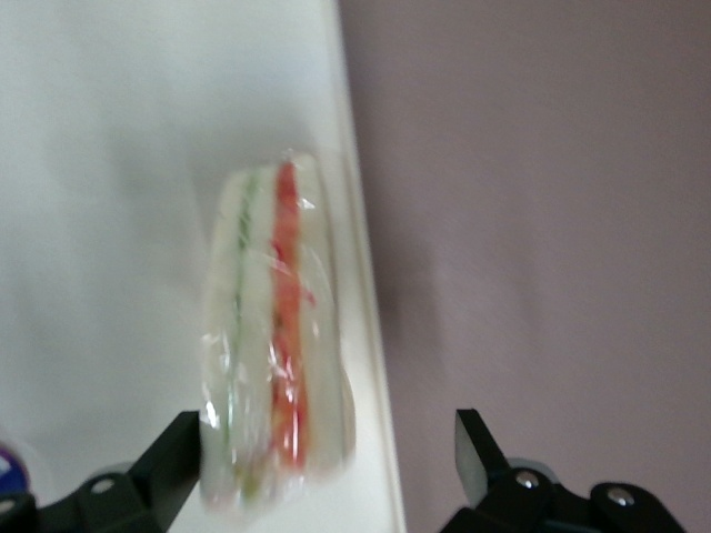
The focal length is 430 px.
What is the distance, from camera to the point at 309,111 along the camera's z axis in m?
0.219

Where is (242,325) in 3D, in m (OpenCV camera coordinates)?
(-0.039, 0.019, 0.141)

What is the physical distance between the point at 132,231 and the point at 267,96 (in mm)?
101

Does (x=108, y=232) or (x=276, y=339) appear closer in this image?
(x=276, y=339)

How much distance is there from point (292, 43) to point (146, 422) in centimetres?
22.1

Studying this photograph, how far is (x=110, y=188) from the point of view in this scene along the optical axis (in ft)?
0.736

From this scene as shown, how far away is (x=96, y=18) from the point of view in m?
0.213

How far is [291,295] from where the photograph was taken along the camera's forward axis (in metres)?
0.147

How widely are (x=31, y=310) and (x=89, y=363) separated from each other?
42mm

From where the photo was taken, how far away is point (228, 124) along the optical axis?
22.0 centimetres

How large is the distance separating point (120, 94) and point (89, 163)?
3.9 centimetres

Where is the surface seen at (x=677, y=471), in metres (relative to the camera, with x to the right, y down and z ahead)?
(0.183, 0.119, 0.246)

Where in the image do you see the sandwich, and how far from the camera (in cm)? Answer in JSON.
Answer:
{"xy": [272, 344], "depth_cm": 14.0}

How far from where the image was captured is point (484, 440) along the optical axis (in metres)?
0.117

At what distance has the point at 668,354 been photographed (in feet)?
0.776

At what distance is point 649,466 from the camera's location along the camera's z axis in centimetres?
24.5

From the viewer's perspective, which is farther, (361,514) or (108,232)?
(361,514)

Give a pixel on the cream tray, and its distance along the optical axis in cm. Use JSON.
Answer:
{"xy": [111, 167], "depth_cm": 22.3}

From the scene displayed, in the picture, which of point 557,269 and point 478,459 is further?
point 557,269
